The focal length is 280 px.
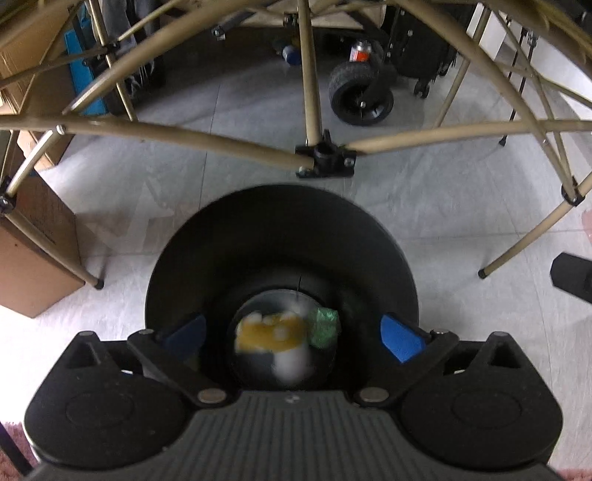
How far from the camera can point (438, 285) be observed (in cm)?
50.9

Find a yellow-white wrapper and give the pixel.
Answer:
(272,333)

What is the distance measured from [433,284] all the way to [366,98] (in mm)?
469

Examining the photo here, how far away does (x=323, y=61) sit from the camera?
0.864m

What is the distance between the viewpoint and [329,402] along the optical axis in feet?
0.189

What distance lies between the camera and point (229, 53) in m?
0.886

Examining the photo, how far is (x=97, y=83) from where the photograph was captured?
127mm

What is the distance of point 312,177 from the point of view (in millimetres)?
219

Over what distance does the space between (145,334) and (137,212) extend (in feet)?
1.838

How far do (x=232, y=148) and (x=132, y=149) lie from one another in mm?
634

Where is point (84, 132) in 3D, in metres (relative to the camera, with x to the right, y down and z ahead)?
(-0.153, -0.083, 0.144)

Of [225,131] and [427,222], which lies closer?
[427,222]

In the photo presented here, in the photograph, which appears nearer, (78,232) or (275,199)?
(275,199)

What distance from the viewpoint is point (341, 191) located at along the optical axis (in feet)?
1.949

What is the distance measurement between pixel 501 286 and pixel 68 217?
1.038 m

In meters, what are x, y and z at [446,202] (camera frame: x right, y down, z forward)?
(0.374, -0.110, 0.603)

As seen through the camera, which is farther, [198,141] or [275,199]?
[275,199]

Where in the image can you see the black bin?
(281,259)

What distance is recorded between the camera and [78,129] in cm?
14.0
